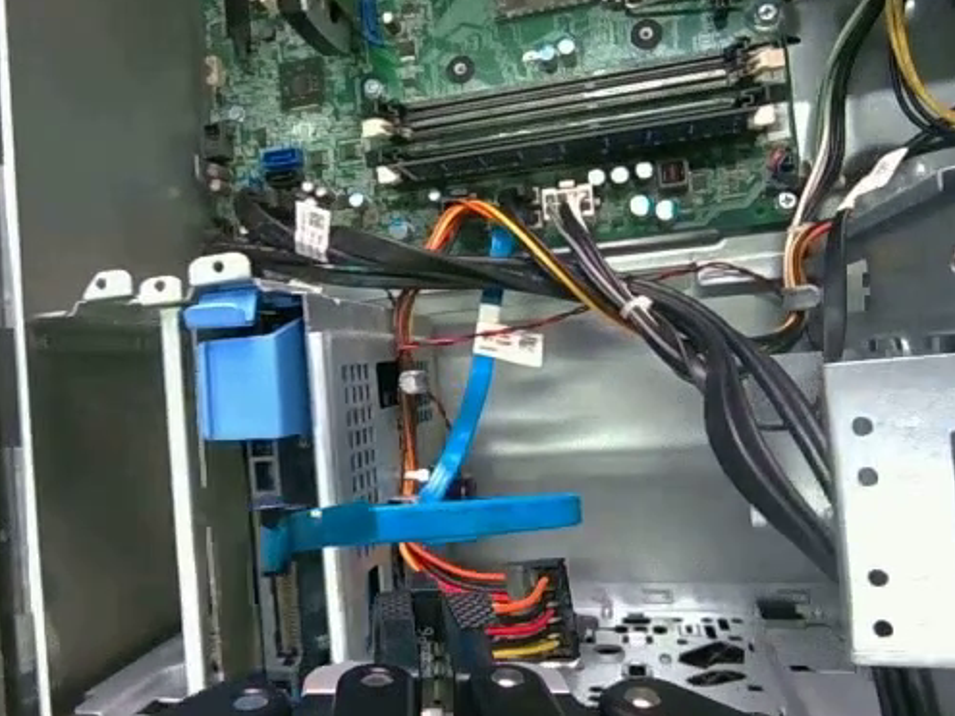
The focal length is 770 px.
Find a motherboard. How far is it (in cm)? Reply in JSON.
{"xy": [436, 35], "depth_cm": 32.6}
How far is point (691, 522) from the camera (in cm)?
30.9
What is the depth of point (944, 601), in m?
0.146
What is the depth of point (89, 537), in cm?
24.2
